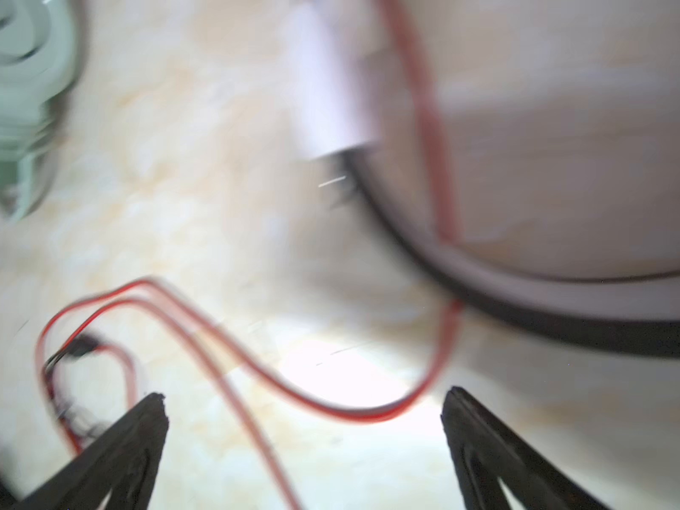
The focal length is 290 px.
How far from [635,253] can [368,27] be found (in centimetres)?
11.9

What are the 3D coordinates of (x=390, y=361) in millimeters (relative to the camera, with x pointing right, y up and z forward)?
(21, -43, 130)

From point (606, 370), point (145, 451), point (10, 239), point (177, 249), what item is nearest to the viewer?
point (145, 451)

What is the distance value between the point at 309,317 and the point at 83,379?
0.224 metres

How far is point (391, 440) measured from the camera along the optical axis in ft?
0.436

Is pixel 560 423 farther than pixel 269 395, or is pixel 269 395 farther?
pixel 269 395

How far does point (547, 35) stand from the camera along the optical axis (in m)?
0.102

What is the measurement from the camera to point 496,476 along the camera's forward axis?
0.086 metres

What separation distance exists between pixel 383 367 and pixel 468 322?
0.039 meters

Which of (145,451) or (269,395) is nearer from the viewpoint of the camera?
(145,451)

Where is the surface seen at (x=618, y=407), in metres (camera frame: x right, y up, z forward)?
(0.087, -0.045, 0.106)

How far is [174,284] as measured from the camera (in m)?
0.172

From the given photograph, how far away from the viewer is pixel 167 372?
181 mm

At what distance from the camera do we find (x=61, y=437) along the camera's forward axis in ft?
0.783

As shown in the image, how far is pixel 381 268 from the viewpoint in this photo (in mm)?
127

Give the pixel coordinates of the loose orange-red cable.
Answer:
(367, 412)

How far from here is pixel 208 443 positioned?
17.3 cm

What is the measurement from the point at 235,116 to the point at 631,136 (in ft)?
0.514
